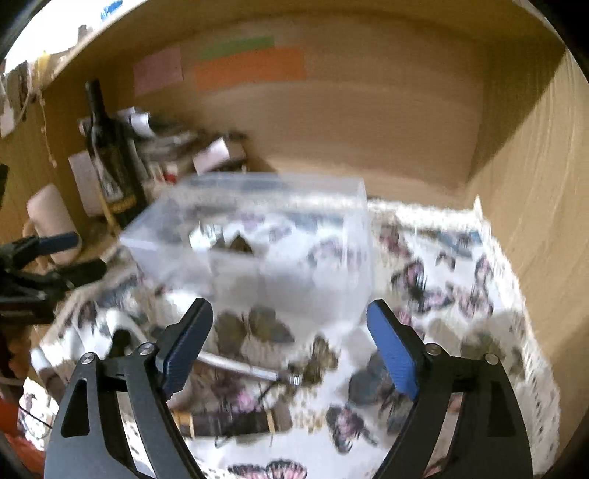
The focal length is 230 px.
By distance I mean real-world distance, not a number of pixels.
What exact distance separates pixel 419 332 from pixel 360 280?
0.10 metres

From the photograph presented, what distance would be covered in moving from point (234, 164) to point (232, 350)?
30.9cm

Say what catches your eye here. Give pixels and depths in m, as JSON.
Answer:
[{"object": "metal rod", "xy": [239, 369], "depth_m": 0.164}]

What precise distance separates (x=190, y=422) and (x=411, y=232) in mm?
348

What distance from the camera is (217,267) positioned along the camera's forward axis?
18.8cm

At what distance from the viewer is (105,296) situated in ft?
0.73

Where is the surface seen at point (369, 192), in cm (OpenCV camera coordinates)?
(15.0, -9.7, 39.9)

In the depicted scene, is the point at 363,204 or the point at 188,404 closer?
the point at 188,404

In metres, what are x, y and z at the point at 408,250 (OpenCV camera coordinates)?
(0.160, 0.007, 0.275)

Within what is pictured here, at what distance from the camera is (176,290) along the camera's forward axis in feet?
0.77

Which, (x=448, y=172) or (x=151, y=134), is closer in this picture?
(x=151, y=134)

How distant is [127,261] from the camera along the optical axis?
0.905ft

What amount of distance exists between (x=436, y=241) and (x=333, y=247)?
0.16 metres

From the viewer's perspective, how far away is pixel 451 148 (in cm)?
29.7

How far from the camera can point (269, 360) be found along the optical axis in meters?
0.18

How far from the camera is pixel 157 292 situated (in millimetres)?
234

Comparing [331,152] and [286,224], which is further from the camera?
[331,152]

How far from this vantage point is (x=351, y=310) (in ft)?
0.61
